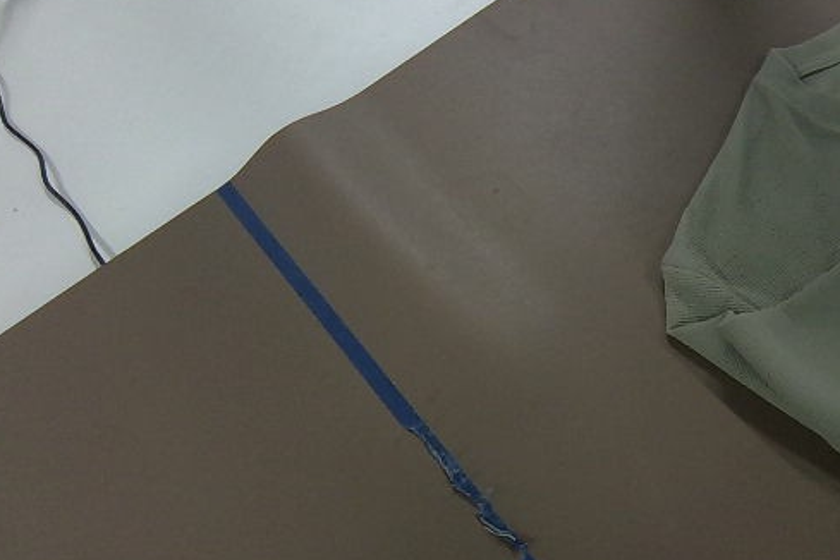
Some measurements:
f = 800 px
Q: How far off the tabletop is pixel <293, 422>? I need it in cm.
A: 0
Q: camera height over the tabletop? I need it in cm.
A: 39
